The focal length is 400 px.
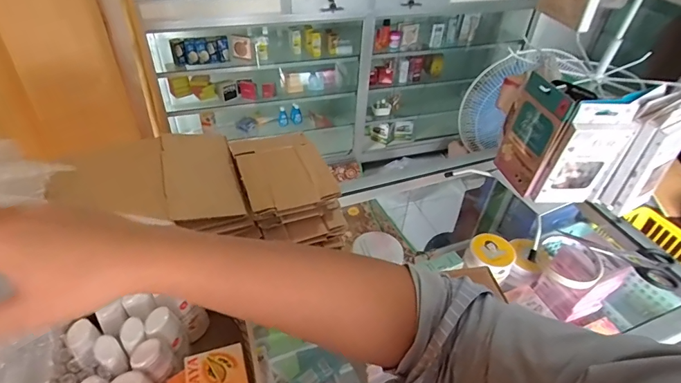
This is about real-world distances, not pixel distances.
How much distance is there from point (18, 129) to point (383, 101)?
66.85 inches

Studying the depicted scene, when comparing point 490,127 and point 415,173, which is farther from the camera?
point 415,173

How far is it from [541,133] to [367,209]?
1.530 meters

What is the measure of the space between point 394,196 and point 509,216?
1.244m

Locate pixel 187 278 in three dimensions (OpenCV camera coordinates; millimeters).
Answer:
(-105, 59, 274)

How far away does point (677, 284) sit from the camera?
0.526 metres

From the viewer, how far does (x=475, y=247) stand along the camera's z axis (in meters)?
0.745

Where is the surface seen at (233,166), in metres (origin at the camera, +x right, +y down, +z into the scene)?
(-0.129, -0.031, 0.486)

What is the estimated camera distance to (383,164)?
212.3cm

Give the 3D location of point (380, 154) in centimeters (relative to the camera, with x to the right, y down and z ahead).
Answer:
(22.7, -20.8, 225.5)

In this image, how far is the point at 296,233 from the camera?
47.2 cm

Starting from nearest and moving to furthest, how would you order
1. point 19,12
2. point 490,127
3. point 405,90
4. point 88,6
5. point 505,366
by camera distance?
point 505,366 < point 19,12 < point 88,6 < point 490,127 < point 405,90

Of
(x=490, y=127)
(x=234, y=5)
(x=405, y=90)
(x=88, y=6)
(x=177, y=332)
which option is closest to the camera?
(x=177, y=332)

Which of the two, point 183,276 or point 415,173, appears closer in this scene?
point 183,276

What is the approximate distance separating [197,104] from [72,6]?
1298 millimetres

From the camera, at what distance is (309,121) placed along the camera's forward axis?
2.310m

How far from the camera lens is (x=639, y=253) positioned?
22.31 inches

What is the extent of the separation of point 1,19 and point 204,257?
21.12 inches

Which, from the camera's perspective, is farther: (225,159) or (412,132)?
(412,132)

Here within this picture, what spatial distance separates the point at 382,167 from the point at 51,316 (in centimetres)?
194.0

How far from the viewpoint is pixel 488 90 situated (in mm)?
1291

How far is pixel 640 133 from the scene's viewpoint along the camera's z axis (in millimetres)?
443

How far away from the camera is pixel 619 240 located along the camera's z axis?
0.596 meters
